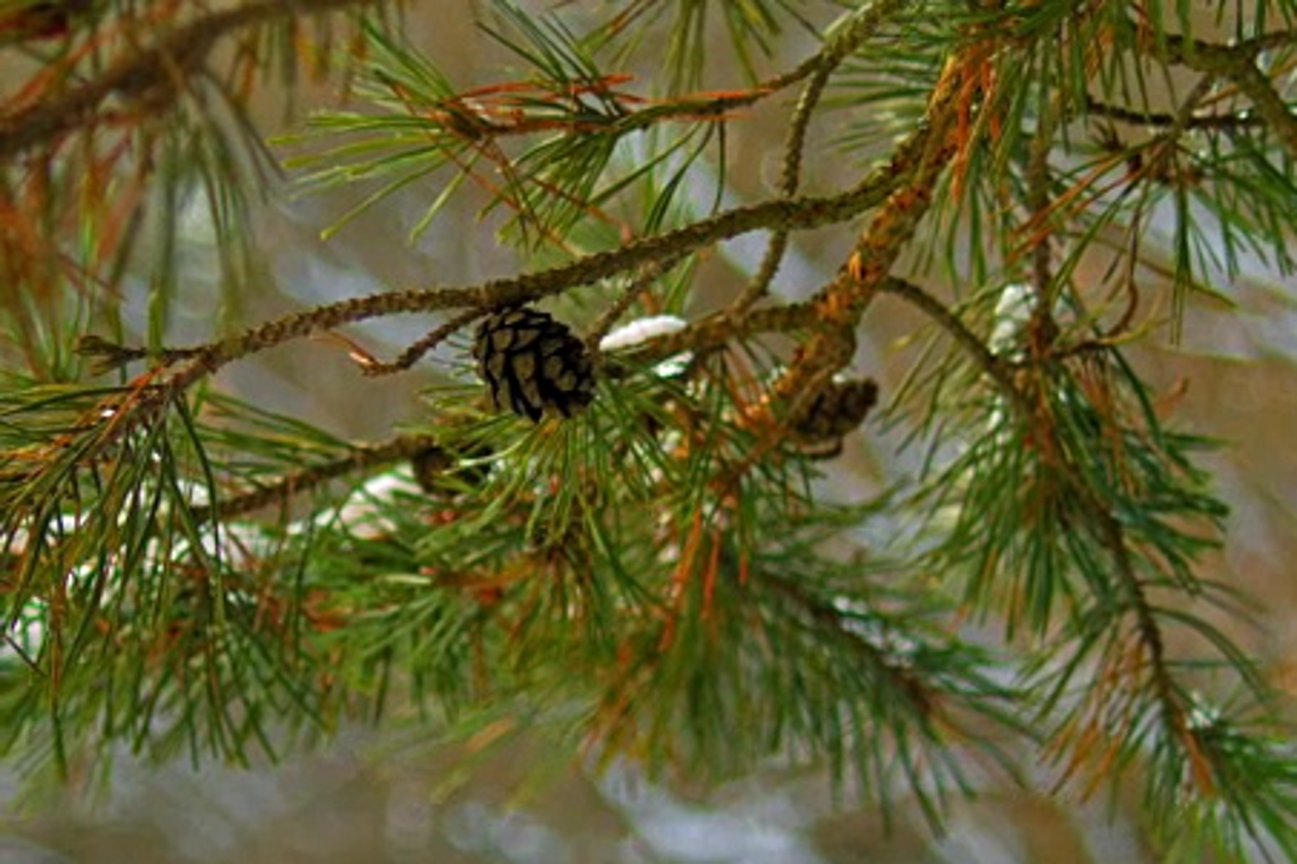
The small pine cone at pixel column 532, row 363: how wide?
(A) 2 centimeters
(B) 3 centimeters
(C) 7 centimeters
B
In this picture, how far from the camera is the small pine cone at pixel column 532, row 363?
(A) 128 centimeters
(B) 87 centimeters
B
